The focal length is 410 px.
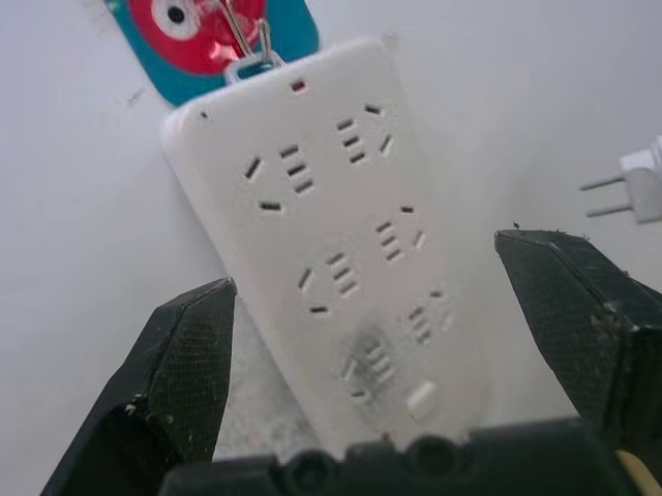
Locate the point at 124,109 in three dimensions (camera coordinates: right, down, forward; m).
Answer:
(-0.068, -0.045, 0.132)

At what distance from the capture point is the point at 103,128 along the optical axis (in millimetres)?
130

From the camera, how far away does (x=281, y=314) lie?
11.7 centimetres

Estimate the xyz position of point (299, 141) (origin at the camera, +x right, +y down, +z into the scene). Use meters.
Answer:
(-0.009, -0.030, 0.114)

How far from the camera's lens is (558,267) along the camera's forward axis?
0.076 metres

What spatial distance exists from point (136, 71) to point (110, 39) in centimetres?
1.1

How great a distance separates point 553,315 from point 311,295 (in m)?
0.064

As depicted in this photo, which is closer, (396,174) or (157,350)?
(157,350)

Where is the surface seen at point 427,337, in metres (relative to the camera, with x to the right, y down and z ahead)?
(0.036, 0.033, 0.151)

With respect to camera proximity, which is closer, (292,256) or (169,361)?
(169,361)

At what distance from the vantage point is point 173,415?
0.067m

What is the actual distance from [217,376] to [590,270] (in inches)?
2.94

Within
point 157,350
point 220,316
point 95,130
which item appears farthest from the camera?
point 95,130

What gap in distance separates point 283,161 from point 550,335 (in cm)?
7.7

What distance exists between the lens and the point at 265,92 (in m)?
0.108

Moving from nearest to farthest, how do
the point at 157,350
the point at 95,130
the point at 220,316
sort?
1. the point at 157,350
2. the point at 220,316
3. the point at 95,130

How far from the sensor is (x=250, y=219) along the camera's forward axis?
0.358 feet

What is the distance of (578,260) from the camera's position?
0.243 feet

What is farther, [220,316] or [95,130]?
[95,130]

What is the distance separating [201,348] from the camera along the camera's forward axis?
0.266 ft

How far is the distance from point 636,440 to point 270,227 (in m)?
0.088

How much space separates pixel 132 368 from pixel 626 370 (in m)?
0.078

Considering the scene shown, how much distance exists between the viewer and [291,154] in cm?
11.3
